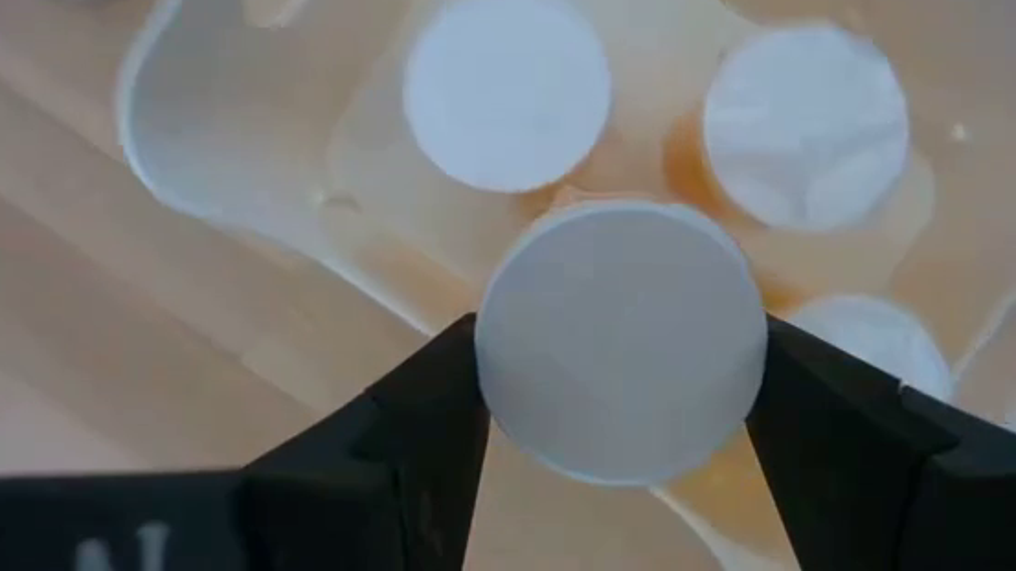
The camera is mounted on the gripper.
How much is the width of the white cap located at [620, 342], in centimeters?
Approx. 4.5 cm
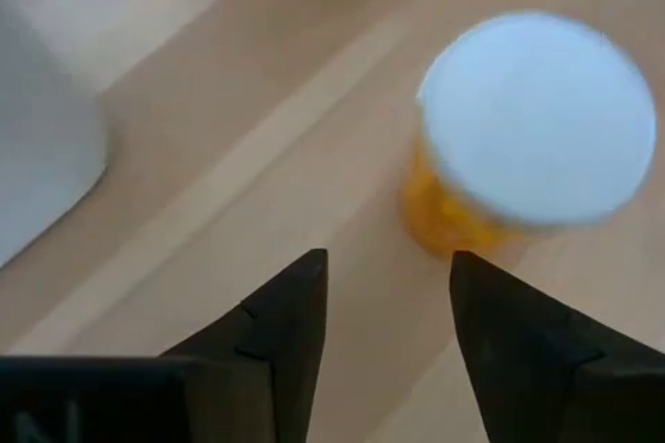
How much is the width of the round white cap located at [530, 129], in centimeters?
Approx. 4.7 cm
